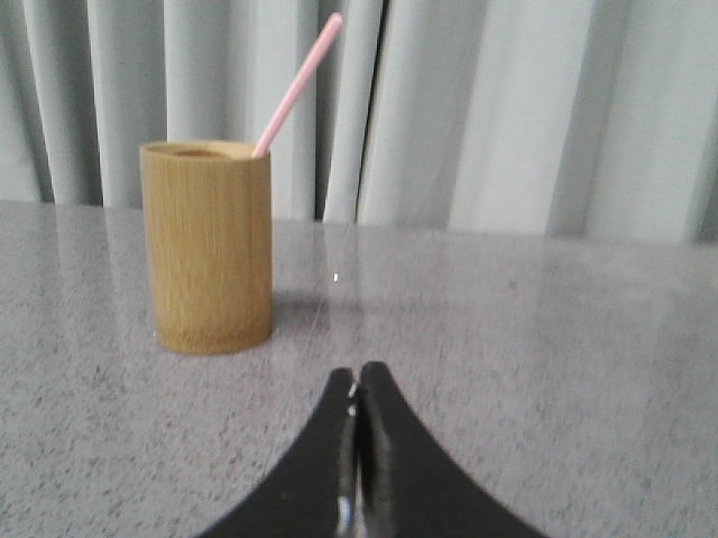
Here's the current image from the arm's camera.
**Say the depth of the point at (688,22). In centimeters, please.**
61.5 centimeters

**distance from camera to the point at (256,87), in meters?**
0.667 meters

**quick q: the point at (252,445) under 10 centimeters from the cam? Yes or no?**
no

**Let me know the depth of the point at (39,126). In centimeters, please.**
69.6 centimeters

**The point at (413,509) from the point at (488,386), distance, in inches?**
11.2 inches

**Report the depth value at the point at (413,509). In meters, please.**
0.065 meters

